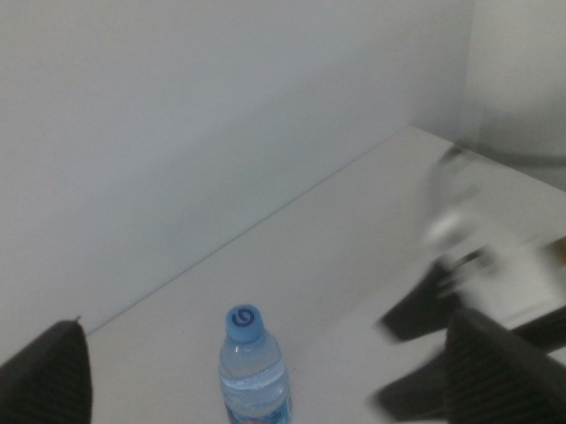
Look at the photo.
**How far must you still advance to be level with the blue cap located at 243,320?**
33.1 cm.

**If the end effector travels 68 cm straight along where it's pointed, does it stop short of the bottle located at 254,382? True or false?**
False.

